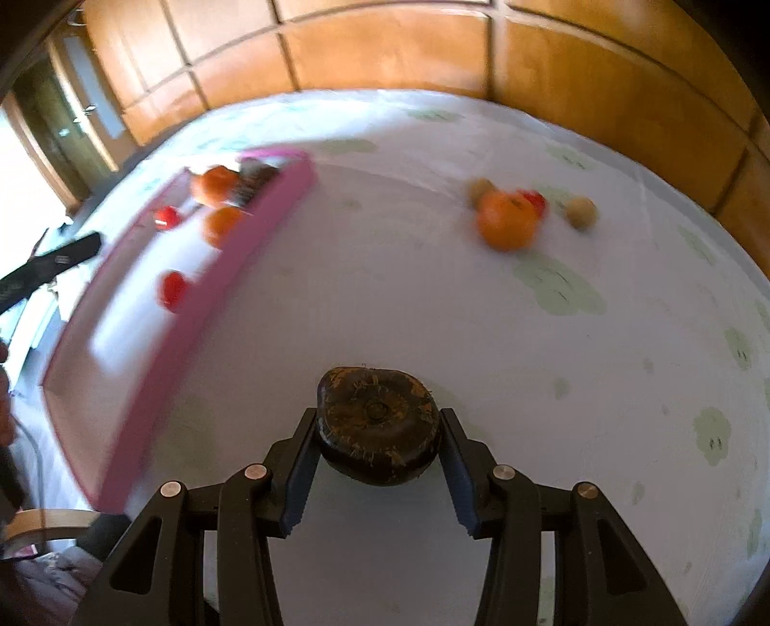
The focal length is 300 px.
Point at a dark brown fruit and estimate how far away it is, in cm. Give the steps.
Pixel: (378, 424)
Edge pixels: (315, 423), (440, 430)
Size in pixels = sqrt((440 - 315)^2 + (430 - 423)^2) = 125 px
Real size ≈ 4.4 cm
Distance from the camera = focal length * real size / size in pixels = 300 * 4.4 / 125 = 10.6 cm
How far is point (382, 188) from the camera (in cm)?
21.1
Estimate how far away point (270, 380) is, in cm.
14.8
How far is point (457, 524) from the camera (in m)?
0.11
